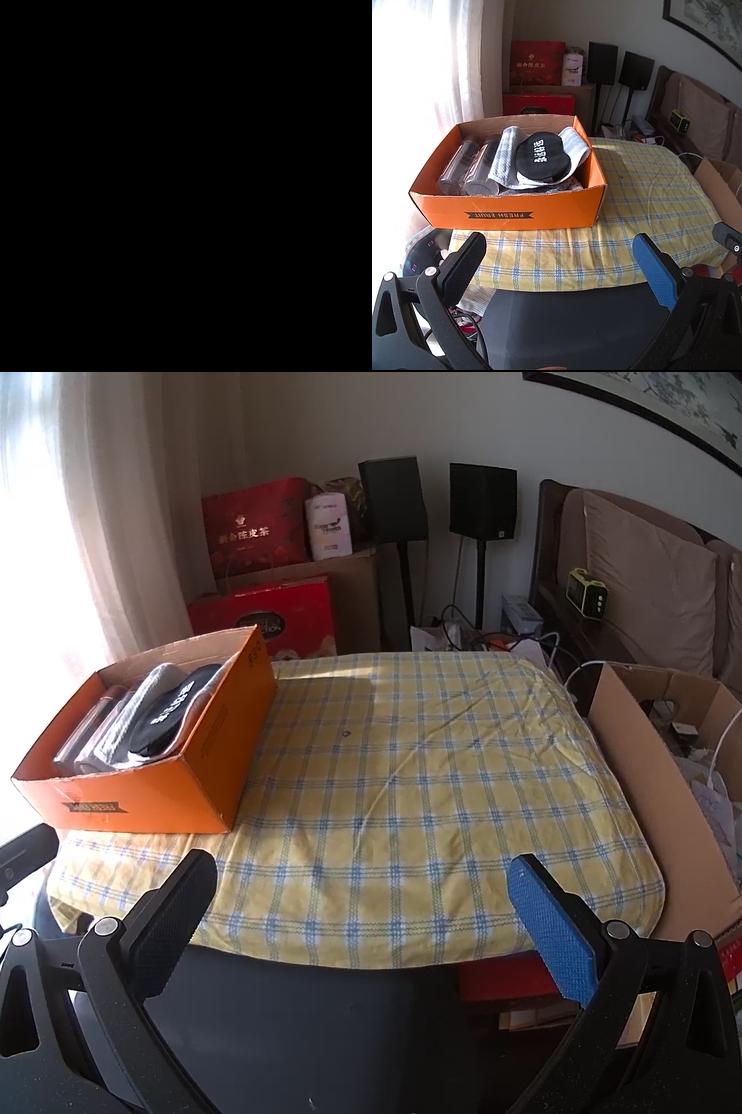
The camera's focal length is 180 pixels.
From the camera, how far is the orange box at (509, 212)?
23.1 centimetres.

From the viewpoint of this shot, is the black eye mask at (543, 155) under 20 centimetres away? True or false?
False.

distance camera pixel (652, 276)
7.4 centimetres.

